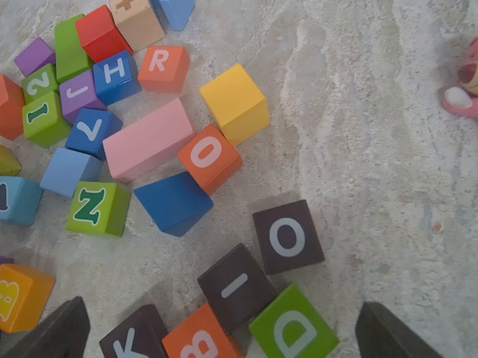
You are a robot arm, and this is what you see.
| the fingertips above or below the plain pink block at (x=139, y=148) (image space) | below |
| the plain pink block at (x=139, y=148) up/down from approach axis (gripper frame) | 0.006m up |
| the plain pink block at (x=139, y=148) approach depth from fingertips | 0.107m |
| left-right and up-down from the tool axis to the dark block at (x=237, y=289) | 0.008m right, 0.035m down |
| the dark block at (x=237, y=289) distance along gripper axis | 0.038m |
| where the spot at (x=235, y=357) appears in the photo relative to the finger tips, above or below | below |
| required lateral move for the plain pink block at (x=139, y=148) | left |
